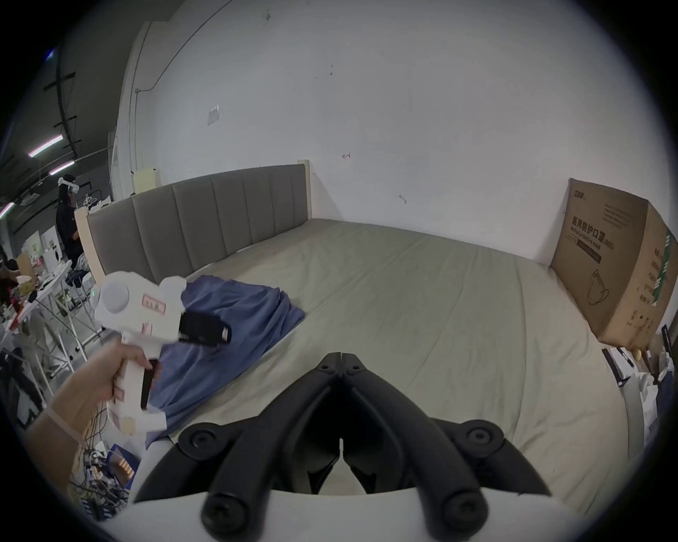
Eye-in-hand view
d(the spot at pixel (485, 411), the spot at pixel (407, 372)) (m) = 0.163
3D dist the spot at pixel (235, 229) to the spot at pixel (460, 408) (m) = 0.937
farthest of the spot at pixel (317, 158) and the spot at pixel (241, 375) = spot at pixel (317, 158)
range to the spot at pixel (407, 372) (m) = 0.316
